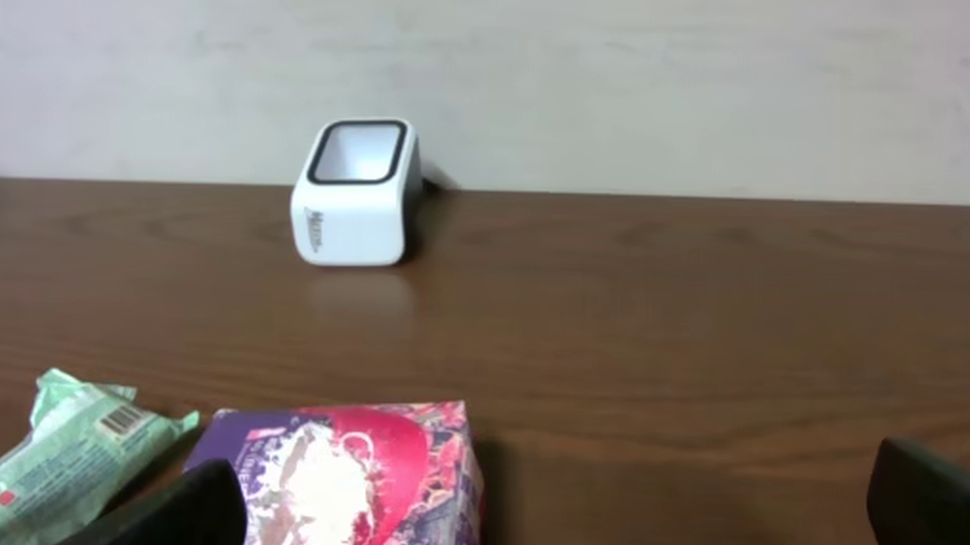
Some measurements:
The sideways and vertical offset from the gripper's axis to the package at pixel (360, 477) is 71 mm left and 97 mm down.
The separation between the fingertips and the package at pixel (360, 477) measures 166 mm.
